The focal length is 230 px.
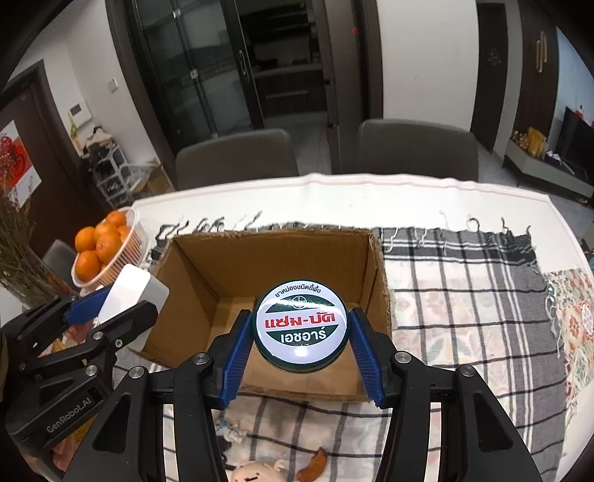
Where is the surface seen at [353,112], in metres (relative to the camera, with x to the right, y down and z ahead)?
(0.346, -0.938, 1.257)

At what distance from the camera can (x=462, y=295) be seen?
0.295m

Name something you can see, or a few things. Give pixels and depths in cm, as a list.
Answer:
- round green-and-white balm tin (302, 328): 10.3 cm
- checked cloth (464, 297): 29.2 cm
- adapter (132, 297): 11.9 cm

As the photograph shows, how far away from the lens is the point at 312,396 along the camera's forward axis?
0.132 metres

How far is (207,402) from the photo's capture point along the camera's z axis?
62mm

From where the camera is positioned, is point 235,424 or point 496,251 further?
point 496,251

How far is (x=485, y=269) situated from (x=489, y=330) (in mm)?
116

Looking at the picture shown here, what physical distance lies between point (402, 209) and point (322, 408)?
389 millimetres

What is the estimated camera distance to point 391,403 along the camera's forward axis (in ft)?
0.206

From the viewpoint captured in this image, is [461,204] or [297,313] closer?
[297,313]

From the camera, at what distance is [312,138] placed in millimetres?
2261

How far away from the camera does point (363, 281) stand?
26.9 cm

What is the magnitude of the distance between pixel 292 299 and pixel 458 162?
642 millimetres

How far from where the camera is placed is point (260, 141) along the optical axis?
523 mm

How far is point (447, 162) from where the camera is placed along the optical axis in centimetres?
49.4

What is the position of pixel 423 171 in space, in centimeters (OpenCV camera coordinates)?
(32.8, -22.5, 51.9)

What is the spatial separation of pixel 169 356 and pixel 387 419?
27.6 cm

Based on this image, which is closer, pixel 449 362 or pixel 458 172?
pixel 449 362
